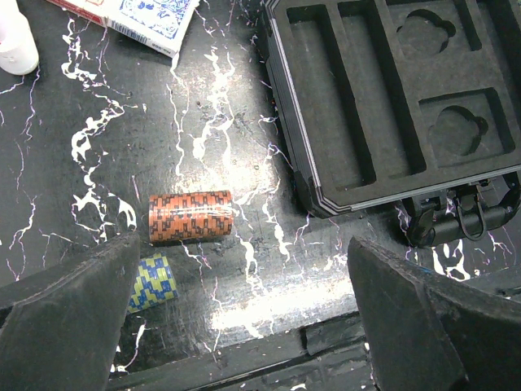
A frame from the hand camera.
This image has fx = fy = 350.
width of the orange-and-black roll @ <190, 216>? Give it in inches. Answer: Just about 1.5 in.
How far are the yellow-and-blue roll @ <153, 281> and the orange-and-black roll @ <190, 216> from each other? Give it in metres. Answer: About 0.058 m.
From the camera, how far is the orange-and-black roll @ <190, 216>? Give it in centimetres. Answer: Roughly 28.6 cm.
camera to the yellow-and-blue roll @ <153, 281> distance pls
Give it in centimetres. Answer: 27.2 cm or so.
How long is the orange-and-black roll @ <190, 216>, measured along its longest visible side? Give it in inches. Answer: Maybe 2.7 in.
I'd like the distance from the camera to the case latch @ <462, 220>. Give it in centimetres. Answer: Close to 34.6 cm.
